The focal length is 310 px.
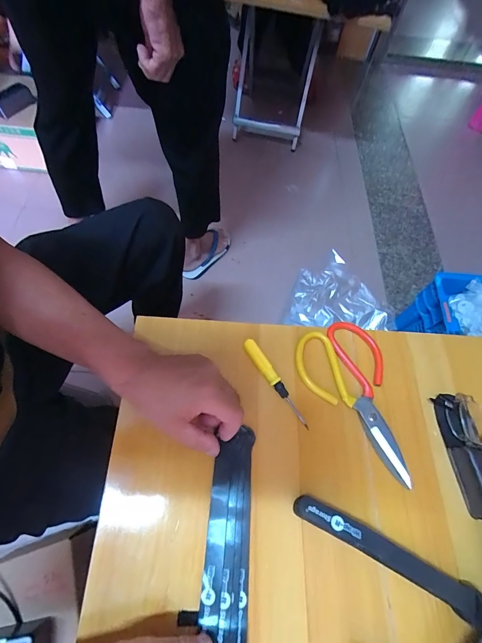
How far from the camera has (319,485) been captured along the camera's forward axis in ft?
1.127

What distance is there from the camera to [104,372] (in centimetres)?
31.4

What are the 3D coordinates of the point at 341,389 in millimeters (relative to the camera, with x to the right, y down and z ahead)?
(128, 86, 393)

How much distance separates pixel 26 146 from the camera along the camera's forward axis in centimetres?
106.1

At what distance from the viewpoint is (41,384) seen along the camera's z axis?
1.530 ft

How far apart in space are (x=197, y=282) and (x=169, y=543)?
794 millimetres

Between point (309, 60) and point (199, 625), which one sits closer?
point (199, 625)

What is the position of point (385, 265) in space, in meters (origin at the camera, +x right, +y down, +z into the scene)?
(0.533, -0.206, 1.141)

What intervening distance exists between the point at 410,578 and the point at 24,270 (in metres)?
0.516

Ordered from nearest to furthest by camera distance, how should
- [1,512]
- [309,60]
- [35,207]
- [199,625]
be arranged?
[199,625]
[1,512]
[309,60]
[35,207]

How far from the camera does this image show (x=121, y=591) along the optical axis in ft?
0.987

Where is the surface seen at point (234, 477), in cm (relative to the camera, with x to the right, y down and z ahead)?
(-0.8, 17.6, 34.9)

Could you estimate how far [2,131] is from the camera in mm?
1006

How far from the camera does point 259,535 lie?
12.94 inches

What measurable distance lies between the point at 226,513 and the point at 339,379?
0.205 m

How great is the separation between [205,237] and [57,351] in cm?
76.9

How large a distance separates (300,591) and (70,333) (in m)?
0.352

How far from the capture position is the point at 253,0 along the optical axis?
2.718 ft

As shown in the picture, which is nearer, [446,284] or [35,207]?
[446,284]

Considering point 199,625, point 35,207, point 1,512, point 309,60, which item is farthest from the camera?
point 35,207

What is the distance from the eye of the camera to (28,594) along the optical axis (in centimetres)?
49.1

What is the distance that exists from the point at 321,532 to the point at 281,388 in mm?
155

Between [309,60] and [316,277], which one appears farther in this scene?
[309,60]
